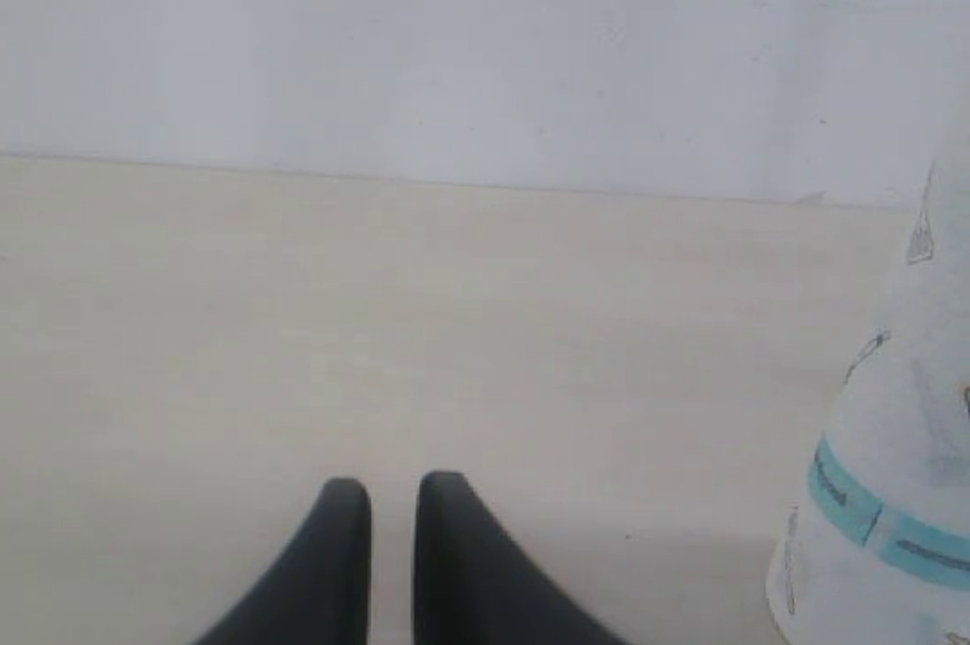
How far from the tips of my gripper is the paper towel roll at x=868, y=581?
approx. 244 millimeters
